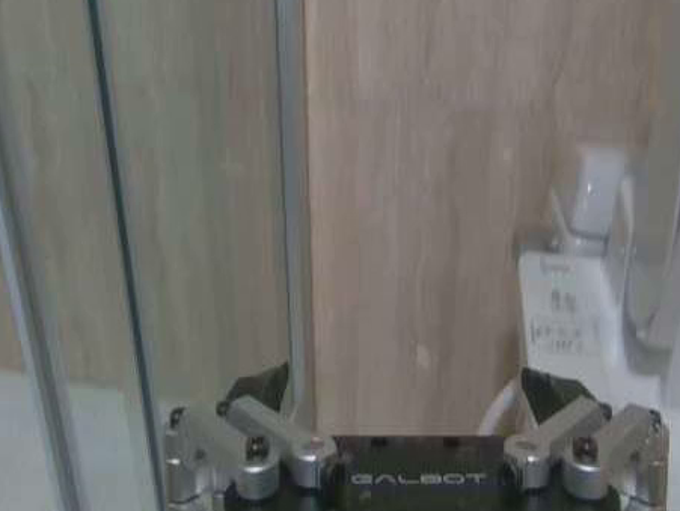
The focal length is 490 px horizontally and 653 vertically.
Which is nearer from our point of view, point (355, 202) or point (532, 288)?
point (532, 288)

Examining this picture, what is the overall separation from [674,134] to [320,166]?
1.483 feet

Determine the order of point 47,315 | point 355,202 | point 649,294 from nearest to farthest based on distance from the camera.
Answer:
point 649,294 → point 47,315 → point 355,202

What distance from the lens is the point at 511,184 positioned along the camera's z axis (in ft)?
2.027

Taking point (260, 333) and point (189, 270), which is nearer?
point (189, 270)

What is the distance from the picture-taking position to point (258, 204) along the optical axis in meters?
0.682

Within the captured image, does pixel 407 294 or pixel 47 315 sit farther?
pixel 407 294

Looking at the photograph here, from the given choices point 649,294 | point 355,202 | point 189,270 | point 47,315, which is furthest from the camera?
point 355,202

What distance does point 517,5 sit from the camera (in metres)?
0.575

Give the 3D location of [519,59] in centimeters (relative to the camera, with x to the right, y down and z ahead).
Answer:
(22.1, -18.2, 58.6)

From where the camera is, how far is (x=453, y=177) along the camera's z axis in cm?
63.5

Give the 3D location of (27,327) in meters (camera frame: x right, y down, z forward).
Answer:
(-0.203, 0.035, 0.343)

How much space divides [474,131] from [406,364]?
0.263 metres

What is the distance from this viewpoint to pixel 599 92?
573mm

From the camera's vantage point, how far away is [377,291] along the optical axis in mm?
691

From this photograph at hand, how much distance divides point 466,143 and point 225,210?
319 mm

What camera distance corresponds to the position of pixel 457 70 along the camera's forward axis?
60.6 cm

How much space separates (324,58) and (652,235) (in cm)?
44.1

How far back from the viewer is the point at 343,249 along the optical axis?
68.9 cm

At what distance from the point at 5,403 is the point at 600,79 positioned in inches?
39.26

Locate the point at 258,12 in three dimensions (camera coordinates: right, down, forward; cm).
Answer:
(-10.4, -23.0, 62.4)

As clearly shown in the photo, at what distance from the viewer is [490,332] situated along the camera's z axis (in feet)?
2.187

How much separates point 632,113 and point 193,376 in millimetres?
588
